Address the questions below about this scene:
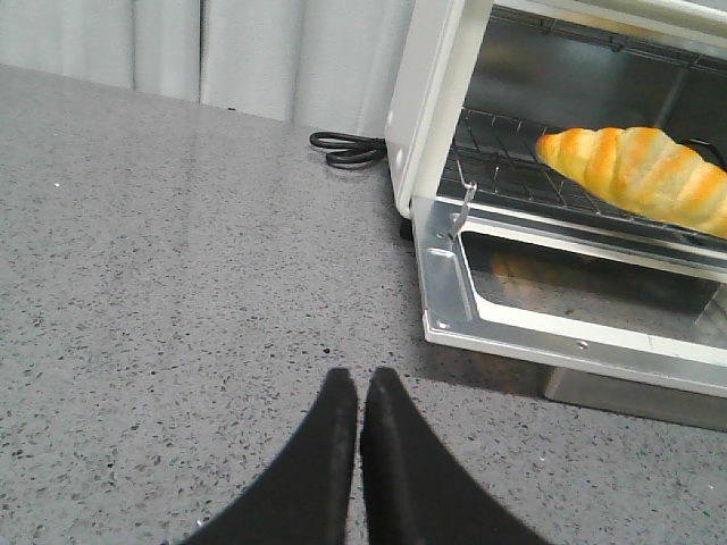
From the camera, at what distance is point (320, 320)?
1.083 feet

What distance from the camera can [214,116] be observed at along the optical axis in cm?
62.7

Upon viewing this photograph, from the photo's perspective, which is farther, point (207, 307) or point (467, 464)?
point (207, 307)

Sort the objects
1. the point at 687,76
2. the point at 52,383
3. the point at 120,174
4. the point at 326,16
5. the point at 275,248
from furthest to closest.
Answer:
the point at 326,16 > the point at 687,76 > the point at 120,174 > the point at 275,248 > the point at 52,383

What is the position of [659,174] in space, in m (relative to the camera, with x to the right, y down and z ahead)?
(0.191, -0.049, 0.365)

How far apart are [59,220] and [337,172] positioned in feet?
0.855

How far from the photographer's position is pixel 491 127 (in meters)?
0.595

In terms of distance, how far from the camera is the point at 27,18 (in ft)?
2.013

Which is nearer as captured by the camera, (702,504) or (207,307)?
(702,504)

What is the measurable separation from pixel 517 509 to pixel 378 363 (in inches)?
3.92

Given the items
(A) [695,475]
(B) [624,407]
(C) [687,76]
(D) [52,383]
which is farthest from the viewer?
(C) [687,76]

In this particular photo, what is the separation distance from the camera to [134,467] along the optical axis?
0.723ft

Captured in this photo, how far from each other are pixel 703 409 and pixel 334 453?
0.297 meters

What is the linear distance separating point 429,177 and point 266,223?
12.8 centimetres

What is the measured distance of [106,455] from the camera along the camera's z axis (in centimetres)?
22.3

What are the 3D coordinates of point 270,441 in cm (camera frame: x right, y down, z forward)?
(-4.1, 8.3, 24.5)

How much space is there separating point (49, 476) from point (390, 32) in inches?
21.69

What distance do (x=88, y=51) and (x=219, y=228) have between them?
1.206ft

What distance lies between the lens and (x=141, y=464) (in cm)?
22.2

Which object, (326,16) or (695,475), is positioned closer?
(695,475)

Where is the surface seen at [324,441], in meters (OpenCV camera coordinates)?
(-0.006, 0.028, 0.082)

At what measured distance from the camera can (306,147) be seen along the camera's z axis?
23.75 inches

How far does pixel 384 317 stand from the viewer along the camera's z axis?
34.7 centimetres
